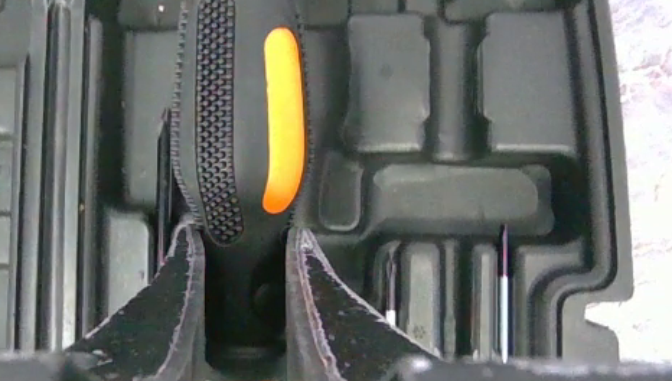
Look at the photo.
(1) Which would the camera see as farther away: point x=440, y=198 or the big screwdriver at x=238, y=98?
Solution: point x=440, y=198
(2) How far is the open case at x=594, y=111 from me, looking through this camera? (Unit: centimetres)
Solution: around 17 centimetres
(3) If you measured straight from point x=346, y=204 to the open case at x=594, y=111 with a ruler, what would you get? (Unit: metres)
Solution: around 0.07 metres
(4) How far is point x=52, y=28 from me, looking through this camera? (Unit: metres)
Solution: around 0.17 metres
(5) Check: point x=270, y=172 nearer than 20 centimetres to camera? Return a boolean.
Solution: true
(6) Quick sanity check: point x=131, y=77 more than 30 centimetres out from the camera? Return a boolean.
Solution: false
